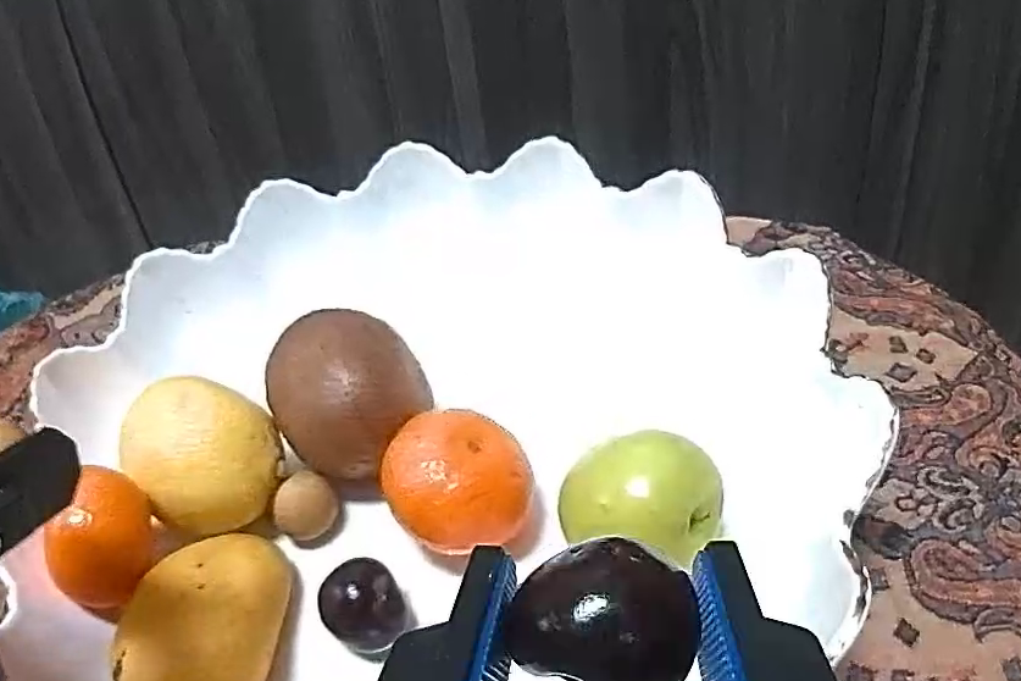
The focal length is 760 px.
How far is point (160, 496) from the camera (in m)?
0.212
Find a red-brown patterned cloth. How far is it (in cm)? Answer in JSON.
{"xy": [995, 504], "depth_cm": 24.3}
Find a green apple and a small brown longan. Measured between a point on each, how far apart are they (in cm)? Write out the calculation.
Green apple: pixel (642, 498), depth ≈ 20.1 cm
Small brown longan: pixel (306, 504), depth ≈ 23.5 cm
Gap in the image plane ≈ 10.9 cm
Depth gap = 23.5 - 20.1 = 3.4 cm
Total distance = √(gap in the image plane² + depth gap²) = √(10.9² + 3.4²) = 11.4 cm
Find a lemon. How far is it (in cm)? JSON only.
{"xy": [197, 453], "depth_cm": 21.7}
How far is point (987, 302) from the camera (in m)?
0.568
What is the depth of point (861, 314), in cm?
32.0
